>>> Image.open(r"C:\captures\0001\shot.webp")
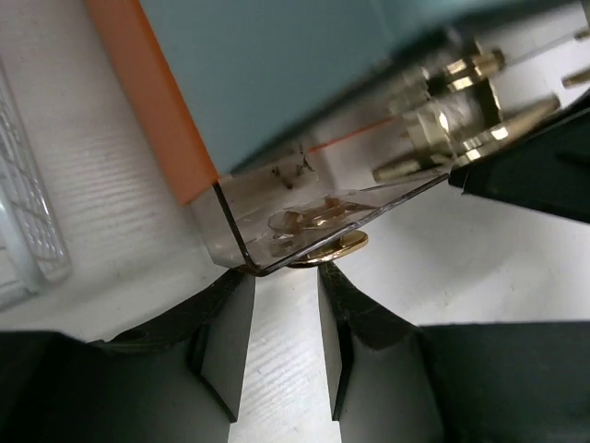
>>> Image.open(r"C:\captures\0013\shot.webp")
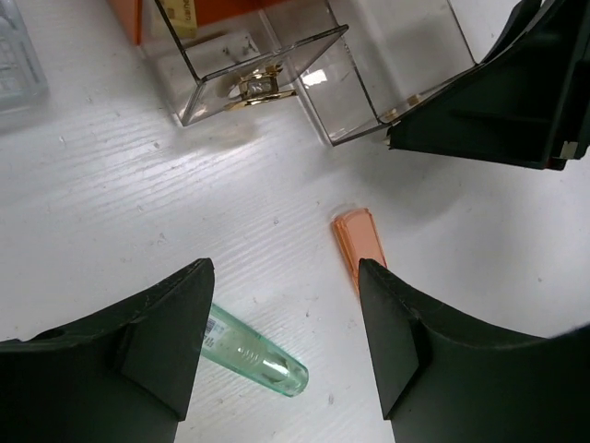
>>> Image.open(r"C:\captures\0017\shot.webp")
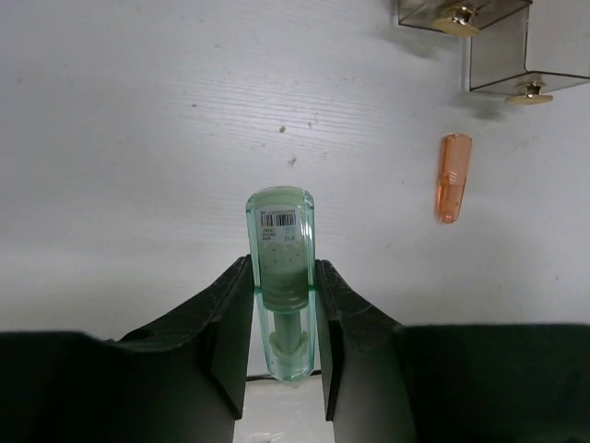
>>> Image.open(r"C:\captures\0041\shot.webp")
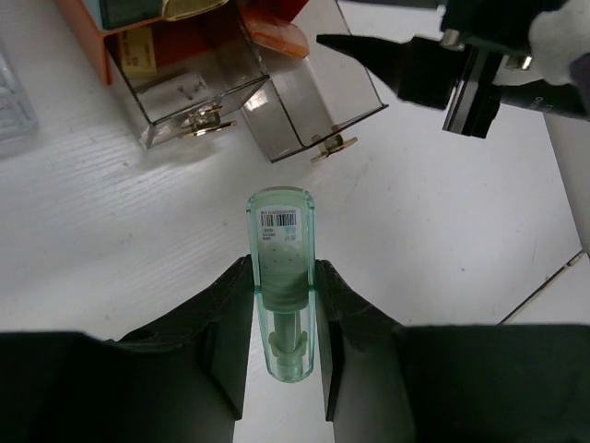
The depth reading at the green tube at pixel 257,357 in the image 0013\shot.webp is 211 mm.
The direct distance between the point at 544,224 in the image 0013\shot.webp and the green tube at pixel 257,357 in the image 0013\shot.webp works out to 299 mm.
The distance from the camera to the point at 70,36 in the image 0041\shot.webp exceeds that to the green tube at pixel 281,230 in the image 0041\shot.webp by 106 mm.
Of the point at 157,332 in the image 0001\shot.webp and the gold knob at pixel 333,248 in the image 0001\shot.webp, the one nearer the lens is the point at 157,332 in the image 0001\shot.webp.
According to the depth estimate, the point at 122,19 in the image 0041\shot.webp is 177 mm from the camera.
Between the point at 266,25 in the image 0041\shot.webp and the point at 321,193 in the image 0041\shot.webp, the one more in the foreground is the point at 266,25 in the image 0041\shot.webp.
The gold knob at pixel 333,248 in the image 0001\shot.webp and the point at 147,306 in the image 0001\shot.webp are 83 mm apart.
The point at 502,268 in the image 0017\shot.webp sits 387 mm from the camera.
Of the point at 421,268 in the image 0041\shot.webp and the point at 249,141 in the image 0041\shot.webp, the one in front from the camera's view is the point at 249,141 in the image 0041\shot.webp.
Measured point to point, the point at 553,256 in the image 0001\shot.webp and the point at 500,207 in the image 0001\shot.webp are 68 mm apart.
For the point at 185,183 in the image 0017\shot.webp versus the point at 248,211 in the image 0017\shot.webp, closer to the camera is the point at 248,211 in the image 0017\shot.webp.
